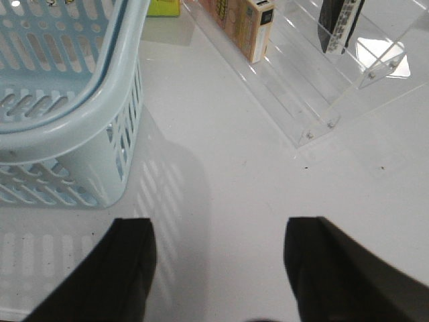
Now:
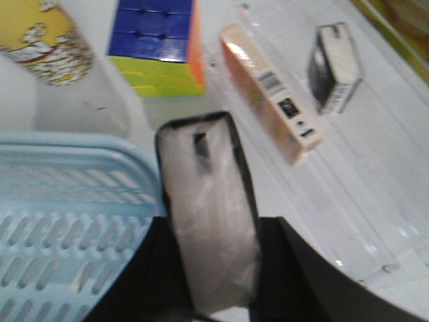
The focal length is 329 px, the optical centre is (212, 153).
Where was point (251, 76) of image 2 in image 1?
out of view
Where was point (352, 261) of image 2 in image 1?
[305, 132]
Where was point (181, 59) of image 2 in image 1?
out of view
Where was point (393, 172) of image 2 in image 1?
[336, 72]
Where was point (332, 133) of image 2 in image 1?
[285, 45]
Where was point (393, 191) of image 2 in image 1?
[338, 85]
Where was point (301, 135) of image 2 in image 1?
[256, 3]
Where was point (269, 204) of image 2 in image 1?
[231, 92]
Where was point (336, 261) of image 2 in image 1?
[291, 133]
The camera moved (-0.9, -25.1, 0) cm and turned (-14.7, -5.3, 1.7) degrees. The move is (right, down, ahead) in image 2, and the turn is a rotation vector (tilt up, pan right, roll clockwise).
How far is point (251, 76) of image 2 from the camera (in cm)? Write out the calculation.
Match in image 1: out of view, so can't triangulate
Estimated depth ≈ 34.7 cm
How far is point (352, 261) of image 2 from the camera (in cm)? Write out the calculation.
Match in image 1: (305, 132)
Lens distortion: small
With the camera's turn undone = (305, 132) rotated by (14.7, 5.3, -1.7) degrees = (343, 38)
Shift in y = 38 - 261 = -223 px
Pixels from centre = 38 - 153 = -115 px
Depth = (focal length × move down - pixels from centre × move ahead) / shift = (329 × (-25.1) - (-115) × 0) / (-223) = (-8257.9 - 0) / (-223) = -8257.9 / (-223) = 37.0 cm
